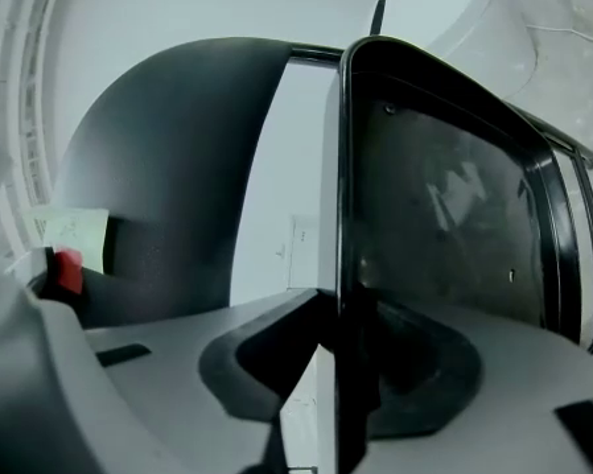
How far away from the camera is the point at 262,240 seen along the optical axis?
1.333 metres

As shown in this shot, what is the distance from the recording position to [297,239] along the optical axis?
3.037ft

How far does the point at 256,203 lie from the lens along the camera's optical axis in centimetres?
120.0

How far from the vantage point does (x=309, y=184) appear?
44.88 inches

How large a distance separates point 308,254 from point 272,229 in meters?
0.407

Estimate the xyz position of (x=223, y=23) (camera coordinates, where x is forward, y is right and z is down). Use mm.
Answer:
(661, -447, -1044)

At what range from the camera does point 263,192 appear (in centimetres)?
116.1

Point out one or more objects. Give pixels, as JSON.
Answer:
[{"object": "upturned seat", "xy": [456, 217]}]

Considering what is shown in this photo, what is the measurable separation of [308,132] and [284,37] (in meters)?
0.529

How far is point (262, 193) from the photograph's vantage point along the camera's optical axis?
116.6 centimetres

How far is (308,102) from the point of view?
0.895 m

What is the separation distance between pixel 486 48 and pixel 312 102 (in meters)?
0.827

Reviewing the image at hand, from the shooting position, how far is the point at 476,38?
20.9 centimetres

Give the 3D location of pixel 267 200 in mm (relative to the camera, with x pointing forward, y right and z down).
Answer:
(1187, -176, -216)

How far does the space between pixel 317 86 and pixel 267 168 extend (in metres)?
0.529
